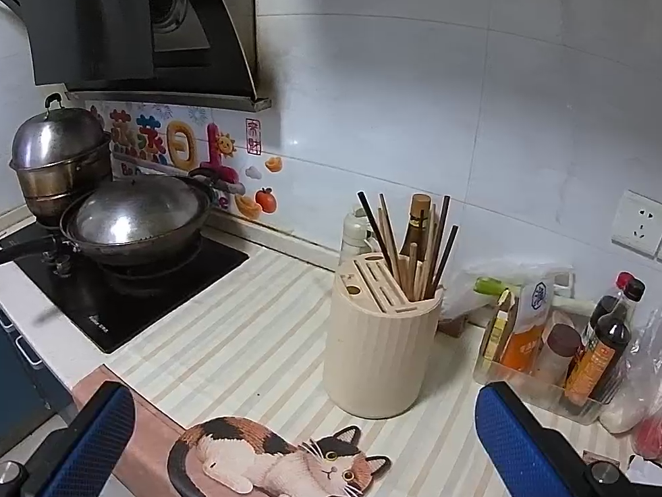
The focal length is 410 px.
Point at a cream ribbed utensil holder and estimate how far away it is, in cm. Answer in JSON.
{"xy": [380, 336], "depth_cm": 48.8}
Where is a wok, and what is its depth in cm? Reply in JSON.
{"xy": [132, 221], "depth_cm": 75.2}
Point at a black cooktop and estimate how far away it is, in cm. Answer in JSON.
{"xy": [110, 306], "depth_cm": 78.2}
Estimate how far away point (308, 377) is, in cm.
64.9
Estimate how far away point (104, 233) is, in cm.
73.4
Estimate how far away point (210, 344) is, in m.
0.708
